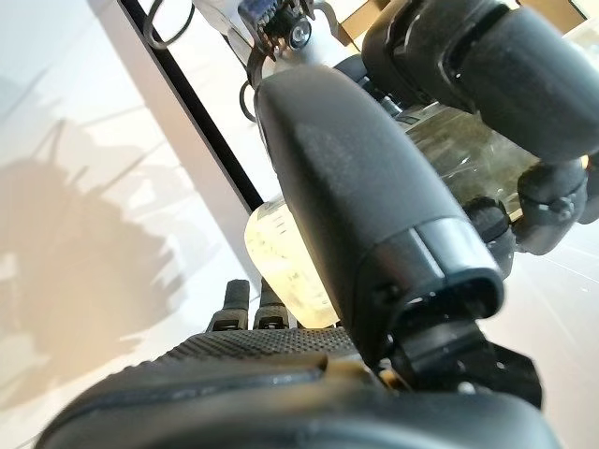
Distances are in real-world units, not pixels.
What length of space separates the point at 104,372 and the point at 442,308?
50.8 cm

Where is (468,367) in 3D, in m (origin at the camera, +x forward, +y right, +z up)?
(0.052, 0.031, -0.027)

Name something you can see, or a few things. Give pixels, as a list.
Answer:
- bottle (281, 266)

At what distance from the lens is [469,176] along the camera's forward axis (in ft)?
0.459

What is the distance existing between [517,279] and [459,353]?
0.292 meters

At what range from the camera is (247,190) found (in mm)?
316

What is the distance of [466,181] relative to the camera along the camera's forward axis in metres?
0.141

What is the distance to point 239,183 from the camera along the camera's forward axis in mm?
320

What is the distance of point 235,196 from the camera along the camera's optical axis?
12.81 inches

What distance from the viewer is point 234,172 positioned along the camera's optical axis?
321 millimetres

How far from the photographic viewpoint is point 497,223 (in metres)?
0.131

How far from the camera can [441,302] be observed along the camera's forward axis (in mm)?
55

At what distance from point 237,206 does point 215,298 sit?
117mm

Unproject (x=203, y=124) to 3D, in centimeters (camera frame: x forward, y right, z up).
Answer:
(32.7, -10.5, 10.8)
